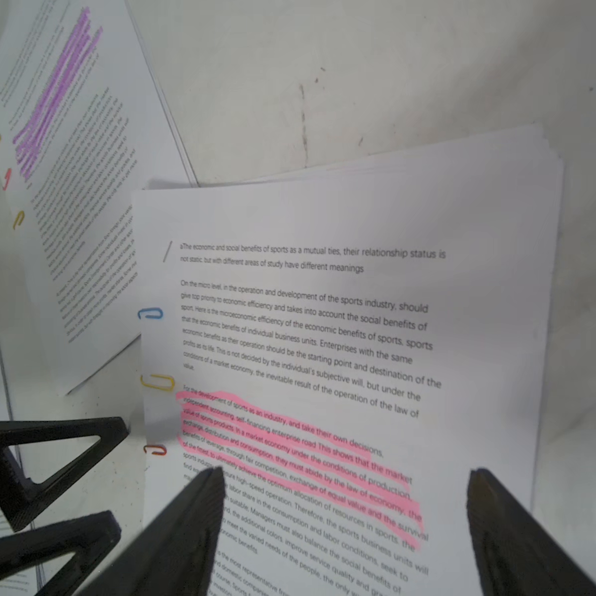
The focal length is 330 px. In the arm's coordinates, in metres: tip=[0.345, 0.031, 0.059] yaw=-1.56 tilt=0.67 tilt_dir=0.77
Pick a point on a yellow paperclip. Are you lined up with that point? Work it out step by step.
Yellow paperclip: at (171, 379)
Where the gripper would land if lowered straight down: (399, 432)
Gap right in the picture ≈ -0.150 m
Gap up in the picture ≈ 0.003 m
Picture right, in the arm's axes = (cos(yaw), sin(yaw)) = (cos(-1.56), sin(-1.56)) = (0.011, -1.000)
Picture up, in the arm's axes = (-sin(yaw), cos(yaw)) = (1.000, 0.011)
Move = gap right · picture right + gap up · picture up = -0.150 · (0.011, -1.000) + 0.003 · (1.000, 0.011) = (0.001, 0.150) m
New position = tip + move = (0.345, 0.031) + (0.001, 0.150) = (0.346, 0.181) m
Distance to move = √(0.001² + 0.150²) = 0.150 m
Lined up (within 0.02 m)? 0.150 ≥ 0.02, so no
